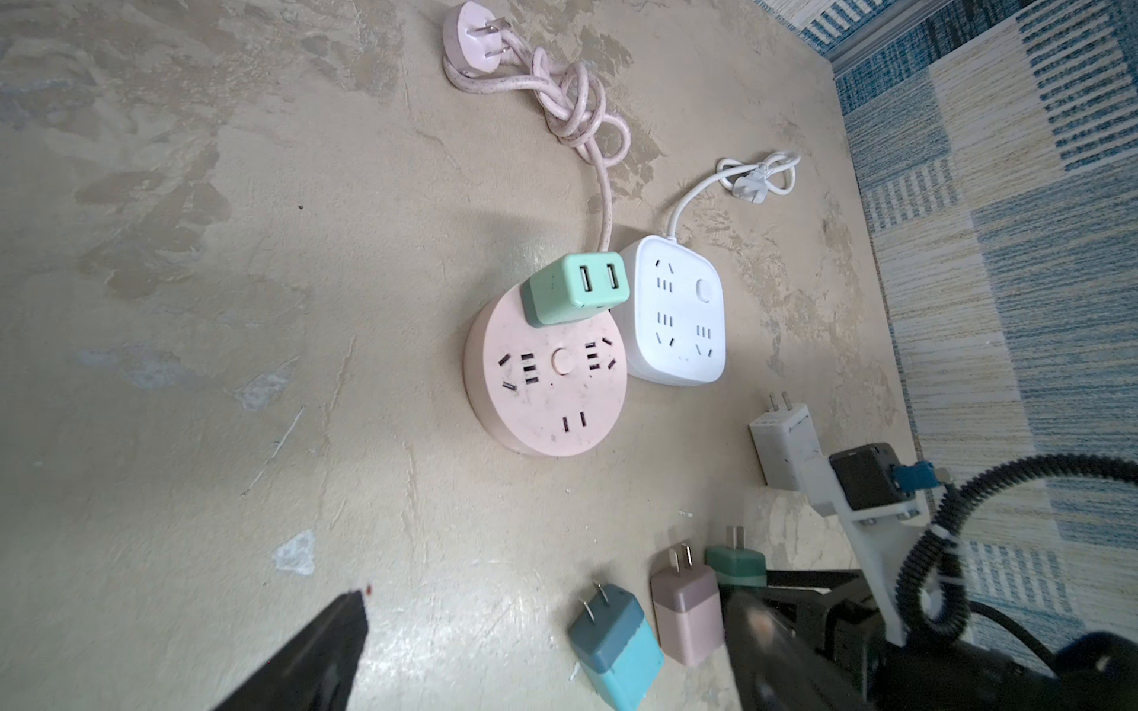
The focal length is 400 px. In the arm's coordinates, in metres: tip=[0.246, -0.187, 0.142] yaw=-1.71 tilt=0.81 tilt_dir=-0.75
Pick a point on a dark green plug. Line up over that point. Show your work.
Dark green plug: at (736, 563)
Spot straight below the gripper: (410, 489)
Offset right in the picture ~ 0.223 m
Offset up in the picture ~ -0.066 m
Picture right, in the arm's axes = (cos(yaw), sin(yaw)) = (cos(-1.71), sin(-1.71)) = (-0.139, -0.990)
Picture up, in the arm's axes = (-sin(yaw), cos(yaw)) = (0.990, -0.139)
Move = offset right * picture right + offset up * picture up = 0.223 * (-0.139, -0.990) + (-0.066) * (0.990, -0.139) = (-0.096, -0.212) m
Goal = tip + move = (0.246, -0.187) + (-0.096, -0.212) = (0.150, -0.399) m
Length of the move = sqrt((-0.096)**2 + (-0.212)**2) = 0.233 m
Lined up to begin with (within 0.02 m)? 0.233 >= 0.02, so no
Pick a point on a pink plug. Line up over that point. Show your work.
Pink plug: at (686, 606)
Spot straight below the gripper: (410, 489)
Offset right in the picture ~ 0.169 m
Offset up in the picture ~ -0.079 m
Picture right, in the arm's axes = (cos(yaw), sin(yaw)) = (cos(-1.71), sin(-1.71)) = (-0.139, -0.990)
Picture up, in the arm's axes = (-sin(yaw), cos(yaw)) = (0.990, -0.139)
Move = offset right * picture right + offset up * picture up = 0.169 * (-0.139, -0.990) + (-0.079) * (0.990, -0.139) = (-0.102, -0.156) m
Goal = tip + move = (0.246, -0.187) + (-0.102, -0.156) = (0.144, -0.343) m
Length of the move = sqrt((-0.102)**2 + (-0.156)**2) = 0.186 m
Lined up to begin with (within 0.02 m)? 0.186 >= 0.02, so no
